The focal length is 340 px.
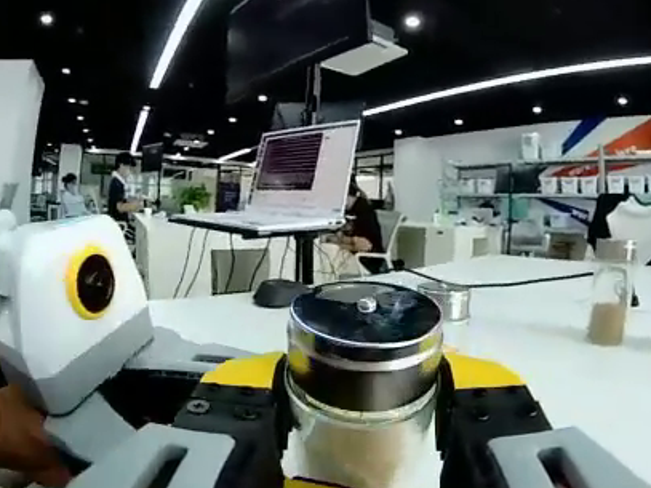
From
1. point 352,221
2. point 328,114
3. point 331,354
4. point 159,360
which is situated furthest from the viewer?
point 352,221

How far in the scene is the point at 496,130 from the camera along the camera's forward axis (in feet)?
16.260

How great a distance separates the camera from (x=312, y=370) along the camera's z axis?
0.298ft

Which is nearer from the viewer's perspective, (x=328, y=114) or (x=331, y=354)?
(x=331, y=354)

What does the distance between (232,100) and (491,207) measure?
483.3 centimetres

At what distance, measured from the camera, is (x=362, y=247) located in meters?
2.534

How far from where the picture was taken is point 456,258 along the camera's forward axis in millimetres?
3365

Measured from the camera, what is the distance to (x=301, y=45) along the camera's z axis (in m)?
0.706

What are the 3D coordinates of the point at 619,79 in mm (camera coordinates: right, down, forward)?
(4049, -2181, 2908)

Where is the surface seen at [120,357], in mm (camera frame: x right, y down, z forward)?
(-84, 48, 115)

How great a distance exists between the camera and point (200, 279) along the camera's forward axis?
1.991 meters

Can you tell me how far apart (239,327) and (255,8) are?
0.917 metres

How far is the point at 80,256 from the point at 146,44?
15.166ft

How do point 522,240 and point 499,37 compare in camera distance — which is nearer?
point 499,37

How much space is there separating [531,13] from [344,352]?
3815mm

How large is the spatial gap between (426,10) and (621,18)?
216.8 centimetres

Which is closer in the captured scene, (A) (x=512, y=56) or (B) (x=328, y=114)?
(B) (x=328, y=114)

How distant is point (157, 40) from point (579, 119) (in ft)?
20.464

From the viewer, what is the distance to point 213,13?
2916mm

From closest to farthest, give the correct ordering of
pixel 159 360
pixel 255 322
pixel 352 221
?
pixel 159 360 < pixel 255 322 < pixel 352 221

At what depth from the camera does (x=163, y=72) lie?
3549 mm

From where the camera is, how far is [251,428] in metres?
0.069

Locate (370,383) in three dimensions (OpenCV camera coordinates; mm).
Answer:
(11, 38, 85)
